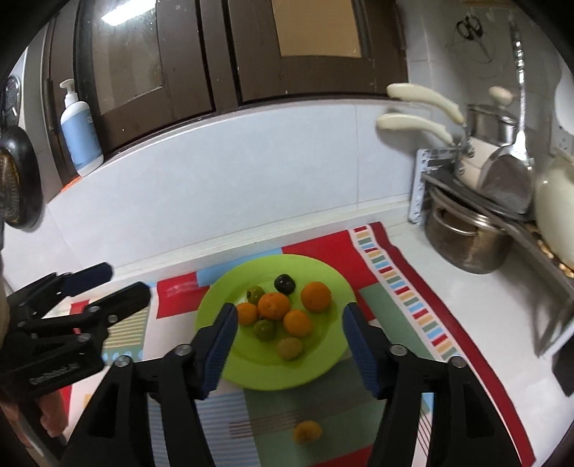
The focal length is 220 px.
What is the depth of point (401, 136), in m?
0.33
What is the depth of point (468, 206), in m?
0.26
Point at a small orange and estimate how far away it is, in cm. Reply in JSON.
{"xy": [306, 431], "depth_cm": 15.3}
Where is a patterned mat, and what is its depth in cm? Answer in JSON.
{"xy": [394, 287], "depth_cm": 30.5}
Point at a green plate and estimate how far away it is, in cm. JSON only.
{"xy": [323, 355], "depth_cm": 22.7}
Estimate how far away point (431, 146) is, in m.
0.36
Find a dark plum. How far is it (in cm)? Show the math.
Location: (284, 283)
Endpoints: (277, 277), (292, 292)
Span in the image = sqrt((292 - 277)^2 + (292 - 277)^2) = 21 px
Actual span: about 3.1 cm
Distance from the camera = focal length * actual span / span in the image = 220 * 3.1 / 21 = 32.5 cm
